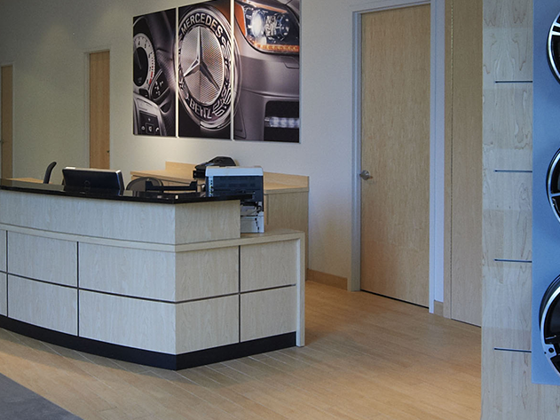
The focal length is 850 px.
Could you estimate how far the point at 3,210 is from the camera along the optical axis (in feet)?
18.7

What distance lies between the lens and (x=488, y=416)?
3.75 metres

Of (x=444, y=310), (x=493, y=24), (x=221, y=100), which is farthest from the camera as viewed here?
(x=221, y=100)

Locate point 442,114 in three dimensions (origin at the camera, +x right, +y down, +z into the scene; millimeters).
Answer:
(1168, -692, 6082)

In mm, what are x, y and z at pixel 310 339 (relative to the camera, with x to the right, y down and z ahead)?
(196, 835, 5630)

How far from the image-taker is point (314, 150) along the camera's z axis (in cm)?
740

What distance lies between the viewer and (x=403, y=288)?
6.75 meters

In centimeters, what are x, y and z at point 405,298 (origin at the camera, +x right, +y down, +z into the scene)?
(98, 68, 674)

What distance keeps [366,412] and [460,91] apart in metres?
2.46

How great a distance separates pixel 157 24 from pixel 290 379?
5616 millimetres

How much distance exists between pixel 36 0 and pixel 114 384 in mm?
9101

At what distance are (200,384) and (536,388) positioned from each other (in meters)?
1.84

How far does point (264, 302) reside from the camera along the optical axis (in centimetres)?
529

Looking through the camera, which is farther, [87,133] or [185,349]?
[87,133]

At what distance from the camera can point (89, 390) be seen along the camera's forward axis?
15.0 feet

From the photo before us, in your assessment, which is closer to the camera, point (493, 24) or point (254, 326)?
point (493, 24)

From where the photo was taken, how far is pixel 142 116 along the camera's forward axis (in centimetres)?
973

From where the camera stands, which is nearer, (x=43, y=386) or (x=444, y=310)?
(x=43, y=386)

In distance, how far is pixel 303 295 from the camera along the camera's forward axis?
5.65 meters

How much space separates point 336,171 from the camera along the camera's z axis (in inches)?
283

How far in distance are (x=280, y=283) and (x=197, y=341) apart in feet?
2.19

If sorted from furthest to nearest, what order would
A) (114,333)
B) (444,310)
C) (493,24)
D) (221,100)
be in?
(221,100) > (444,310) > (114,333) > (493,24)

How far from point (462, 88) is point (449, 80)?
0.15 m
